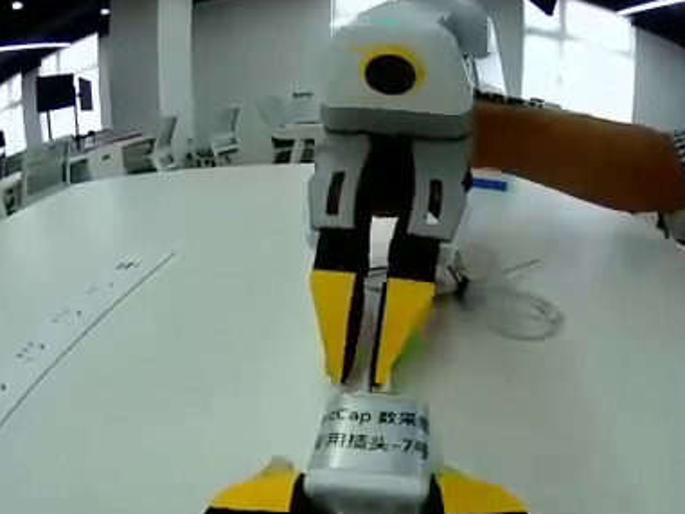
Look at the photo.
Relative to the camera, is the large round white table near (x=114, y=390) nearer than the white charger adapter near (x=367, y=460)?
no
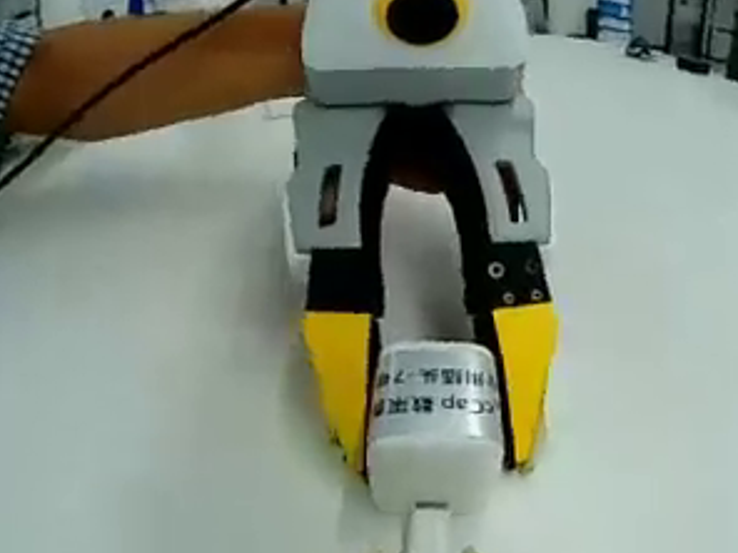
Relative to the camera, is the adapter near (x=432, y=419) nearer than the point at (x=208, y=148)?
yes
